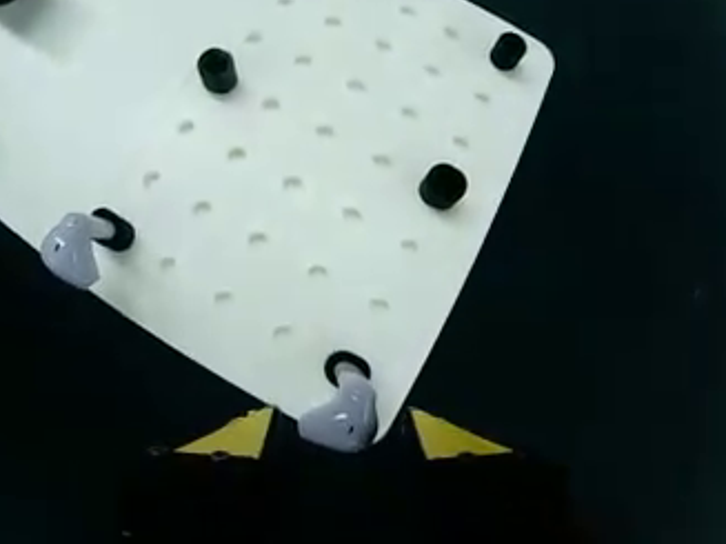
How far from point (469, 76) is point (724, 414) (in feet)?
0.595

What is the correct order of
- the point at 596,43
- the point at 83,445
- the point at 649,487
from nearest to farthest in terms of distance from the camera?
the point at 83,445 → the point at 649,487 → the point at 596,43

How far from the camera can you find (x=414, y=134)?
0.145 m

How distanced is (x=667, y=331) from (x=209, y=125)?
184mm

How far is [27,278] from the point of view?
0.131 meters

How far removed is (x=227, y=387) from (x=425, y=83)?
118 millimetres

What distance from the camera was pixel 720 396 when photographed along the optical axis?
0.156 m

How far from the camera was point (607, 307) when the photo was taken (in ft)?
0.503

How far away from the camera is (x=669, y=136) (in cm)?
16.9

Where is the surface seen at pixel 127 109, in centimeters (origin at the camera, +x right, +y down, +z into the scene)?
(-7.8, -5.3, 13.5)

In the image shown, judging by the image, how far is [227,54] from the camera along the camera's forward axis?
128 millimetres

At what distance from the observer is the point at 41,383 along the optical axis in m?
0.127

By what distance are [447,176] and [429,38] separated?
59mm

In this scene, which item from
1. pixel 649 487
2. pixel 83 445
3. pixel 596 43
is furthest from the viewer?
pixel 596 43

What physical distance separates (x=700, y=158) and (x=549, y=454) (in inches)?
5.80

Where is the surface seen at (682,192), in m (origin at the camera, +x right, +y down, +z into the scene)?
(0.138, -0.031, 0.166)

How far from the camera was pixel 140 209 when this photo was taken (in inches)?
5.18

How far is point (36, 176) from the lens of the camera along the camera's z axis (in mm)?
129

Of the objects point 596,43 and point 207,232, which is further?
point 596,43

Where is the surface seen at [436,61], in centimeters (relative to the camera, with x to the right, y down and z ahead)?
(2.6, -7.3, 15.0)

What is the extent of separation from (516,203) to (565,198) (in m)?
0.021

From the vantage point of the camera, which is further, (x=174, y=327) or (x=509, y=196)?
(x=509, y=196)
